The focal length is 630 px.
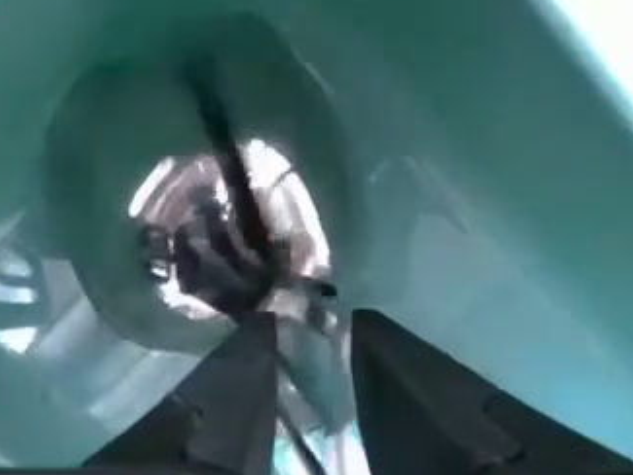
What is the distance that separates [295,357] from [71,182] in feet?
0.18

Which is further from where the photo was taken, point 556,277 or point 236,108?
point 556,277

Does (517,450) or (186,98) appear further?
(186,98)

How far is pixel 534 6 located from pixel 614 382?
0.306 feet

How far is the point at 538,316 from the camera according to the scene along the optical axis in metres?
0.15

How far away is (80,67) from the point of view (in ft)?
0.38

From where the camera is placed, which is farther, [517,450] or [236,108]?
[236,108]

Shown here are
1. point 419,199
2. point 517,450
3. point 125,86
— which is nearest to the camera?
point 517,450

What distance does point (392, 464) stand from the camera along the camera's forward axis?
0.08 m

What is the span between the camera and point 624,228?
0.15m

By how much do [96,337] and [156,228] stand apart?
27mm

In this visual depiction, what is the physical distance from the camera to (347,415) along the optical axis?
0.13 meters

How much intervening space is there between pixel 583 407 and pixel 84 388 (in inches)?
4.69

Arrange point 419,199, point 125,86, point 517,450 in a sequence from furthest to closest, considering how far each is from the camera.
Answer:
point 419,199 → point 125,86 → point 517,450

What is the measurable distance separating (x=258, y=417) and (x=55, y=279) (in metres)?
0.07

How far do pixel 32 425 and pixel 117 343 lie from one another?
2.5 centimetres

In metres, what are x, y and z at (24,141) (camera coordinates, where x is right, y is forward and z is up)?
(-0.056, 0.116, 0.018)

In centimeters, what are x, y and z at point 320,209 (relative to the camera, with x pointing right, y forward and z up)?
(0.0, 13.1, 0.6)

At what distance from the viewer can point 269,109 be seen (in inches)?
4.87

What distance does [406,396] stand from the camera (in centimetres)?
7.7

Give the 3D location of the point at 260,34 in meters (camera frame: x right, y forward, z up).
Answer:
(-0.011, 0.122, 0.040)

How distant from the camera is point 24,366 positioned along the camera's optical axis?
0.410 ft

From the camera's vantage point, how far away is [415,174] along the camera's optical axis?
136 mm
